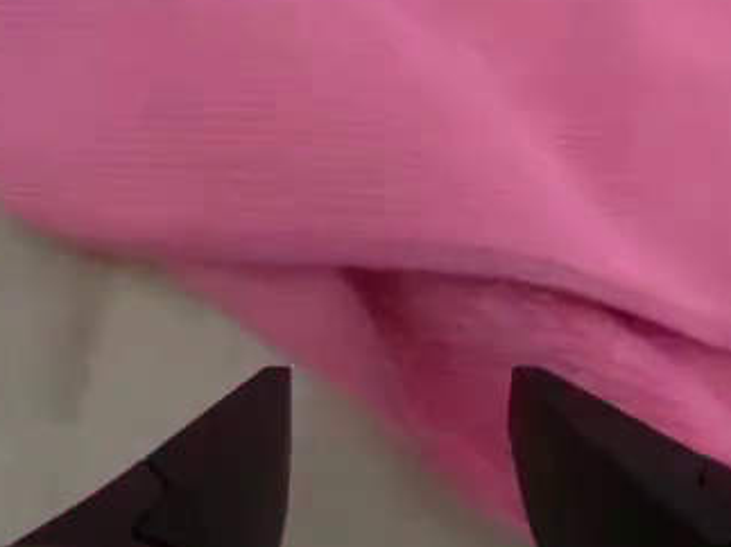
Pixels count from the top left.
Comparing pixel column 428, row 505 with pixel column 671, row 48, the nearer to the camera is pixel column 428, row 505.
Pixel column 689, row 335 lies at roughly 13.1 cm from the camera.
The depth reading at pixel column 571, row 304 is 13.2 cm.
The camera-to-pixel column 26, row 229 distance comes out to 13.8 cm.
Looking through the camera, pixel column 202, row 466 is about 7.2 cm away.
